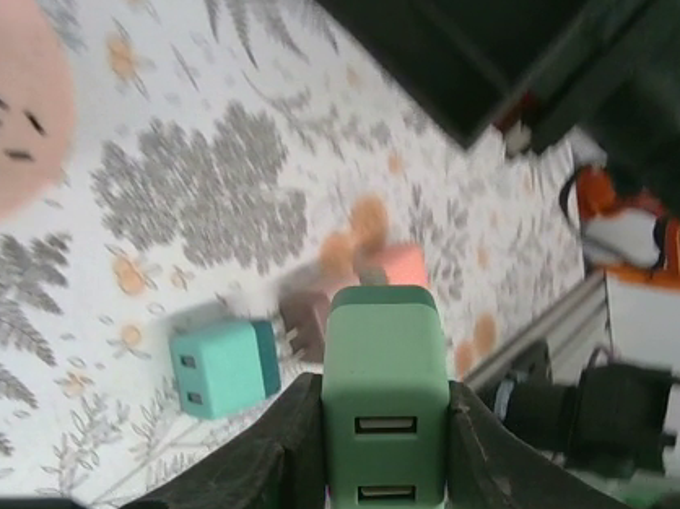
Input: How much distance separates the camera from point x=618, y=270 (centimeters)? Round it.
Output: 78 cm from the camera.
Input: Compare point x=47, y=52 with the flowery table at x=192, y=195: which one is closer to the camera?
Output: That's point x=47, y=52.
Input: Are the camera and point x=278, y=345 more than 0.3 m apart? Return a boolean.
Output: True
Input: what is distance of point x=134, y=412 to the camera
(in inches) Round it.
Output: The camera is 11 in from point x=134, y=412.
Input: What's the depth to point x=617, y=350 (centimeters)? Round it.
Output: About 81 cm from the camera.
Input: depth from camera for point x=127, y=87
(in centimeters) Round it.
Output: Point x=127, y=87 sits about 30 cm away.
